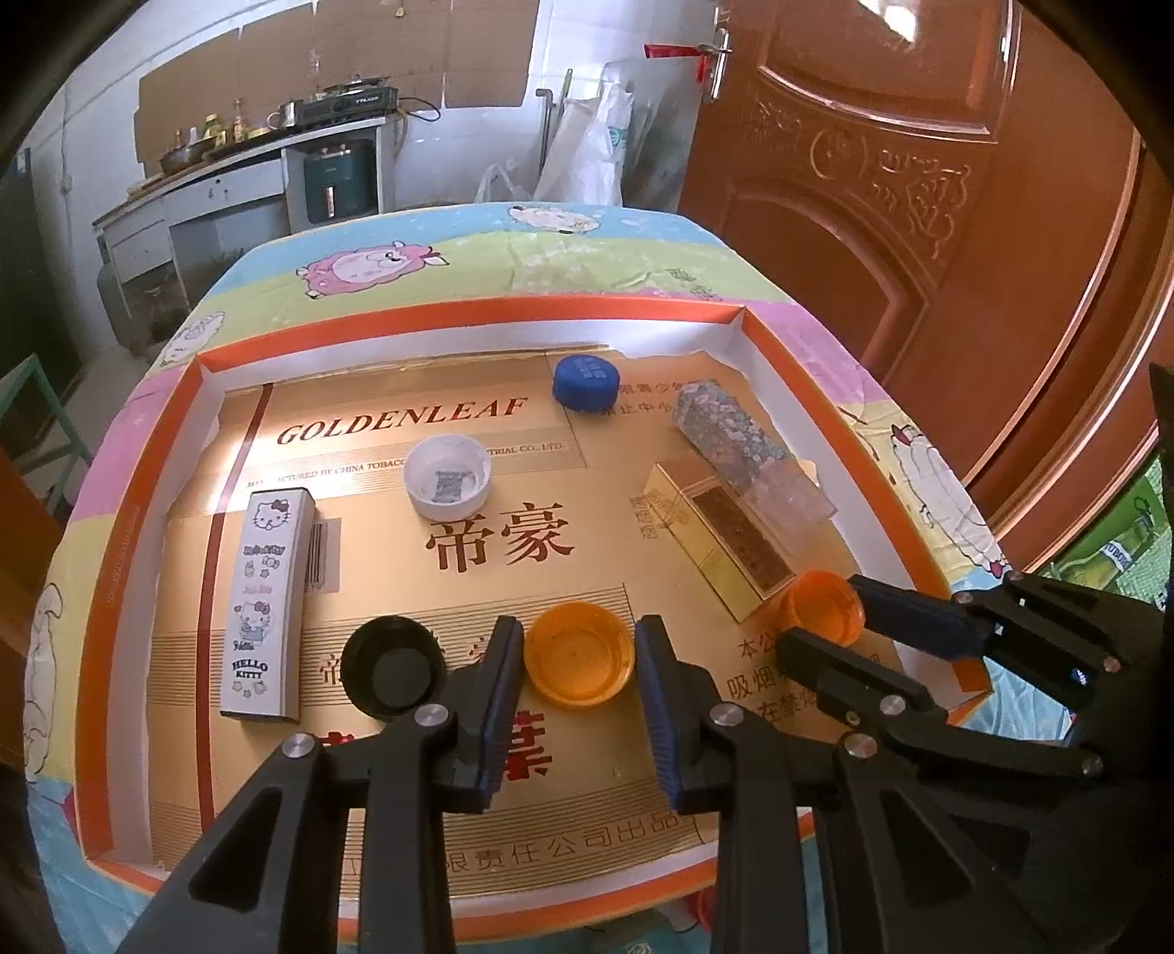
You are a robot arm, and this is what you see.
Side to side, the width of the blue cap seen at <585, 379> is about 0.028 m.
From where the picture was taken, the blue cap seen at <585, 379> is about 0.188 m away.
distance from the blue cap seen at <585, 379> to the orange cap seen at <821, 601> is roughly 0.130 m
